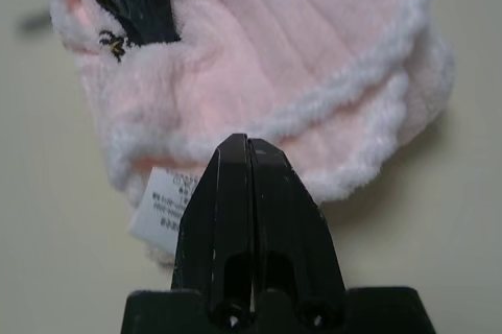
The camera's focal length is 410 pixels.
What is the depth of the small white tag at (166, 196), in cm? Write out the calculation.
Actual size: about 2.3 cm
Opposite edges: (150, 243), (175, 171)
Apparent size = sqrt((175 - 150)^2 + (243 - 171)^2) = 76 px
Depth = focal length * actual size / apparent size = 410 * 2.3 / 76 = 12.4 cm
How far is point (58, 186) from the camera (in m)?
0.168
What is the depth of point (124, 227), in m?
0.157
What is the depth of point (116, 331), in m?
0.138
